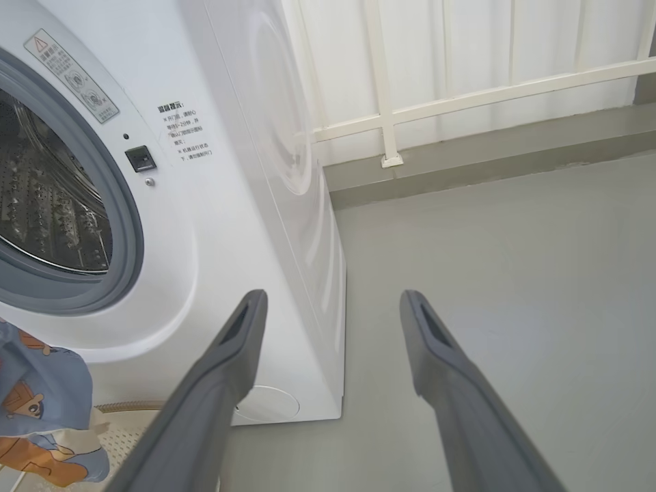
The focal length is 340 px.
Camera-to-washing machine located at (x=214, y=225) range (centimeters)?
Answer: ~32.5cm.
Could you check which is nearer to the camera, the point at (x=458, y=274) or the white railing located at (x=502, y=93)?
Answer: The point at (x=458, y=274).
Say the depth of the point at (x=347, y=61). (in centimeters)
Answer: ~103.3cm.
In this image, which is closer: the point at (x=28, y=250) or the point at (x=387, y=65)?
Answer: The point at (x=28, y=250).
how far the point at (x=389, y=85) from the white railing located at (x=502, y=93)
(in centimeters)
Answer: ~34.1cm.
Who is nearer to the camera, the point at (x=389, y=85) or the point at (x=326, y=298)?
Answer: The point at (x=326, y=298).
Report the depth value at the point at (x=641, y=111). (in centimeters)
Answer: ~104.6cm.
